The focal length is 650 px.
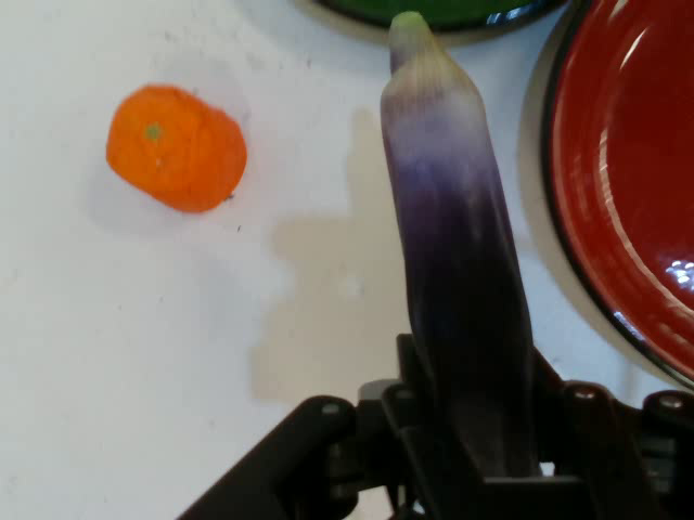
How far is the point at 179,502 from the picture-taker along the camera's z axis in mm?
347

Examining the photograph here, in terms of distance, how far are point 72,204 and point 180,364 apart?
110 mm

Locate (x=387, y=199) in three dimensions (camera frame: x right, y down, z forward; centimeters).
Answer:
(2.1, -3.1, 34.1)

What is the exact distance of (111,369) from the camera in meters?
0.358

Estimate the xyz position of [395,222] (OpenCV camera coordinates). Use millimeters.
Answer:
(25, -19, 339)

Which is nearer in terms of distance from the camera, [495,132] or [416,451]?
[416,451]

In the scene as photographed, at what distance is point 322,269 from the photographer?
34.3 cm

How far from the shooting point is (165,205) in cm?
36.1

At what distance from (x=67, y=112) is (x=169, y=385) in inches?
6.53

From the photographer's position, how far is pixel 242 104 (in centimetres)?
35.9

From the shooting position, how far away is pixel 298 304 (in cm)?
34.4

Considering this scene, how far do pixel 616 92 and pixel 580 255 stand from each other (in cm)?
8.4

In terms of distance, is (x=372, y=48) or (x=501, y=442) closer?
(x=501, y=442)

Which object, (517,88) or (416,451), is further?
(517,88)

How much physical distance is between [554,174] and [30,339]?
0.952 feet

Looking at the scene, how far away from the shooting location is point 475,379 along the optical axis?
146 mm

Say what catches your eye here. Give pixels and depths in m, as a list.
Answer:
- eggplant (455, 282): 0.150 m

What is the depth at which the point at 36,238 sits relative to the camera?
372mm
